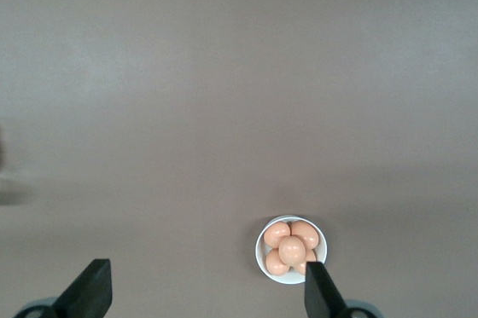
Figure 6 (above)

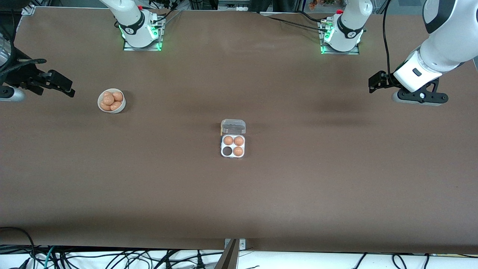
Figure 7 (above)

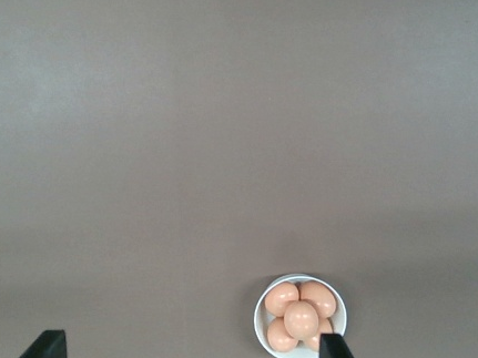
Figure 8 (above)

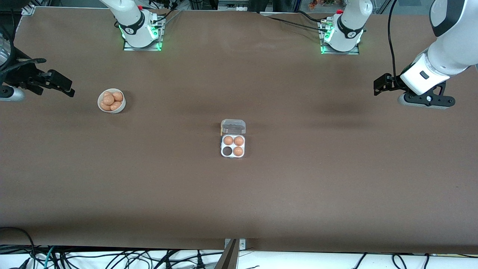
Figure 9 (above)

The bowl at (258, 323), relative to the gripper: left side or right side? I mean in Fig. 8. right
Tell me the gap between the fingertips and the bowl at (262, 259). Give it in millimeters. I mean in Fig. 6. 425
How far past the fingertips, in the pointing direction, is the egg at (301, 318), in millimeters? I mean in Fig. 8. 337
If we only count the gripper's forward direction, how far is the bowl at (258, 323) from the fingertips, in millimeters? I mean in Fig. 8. 379
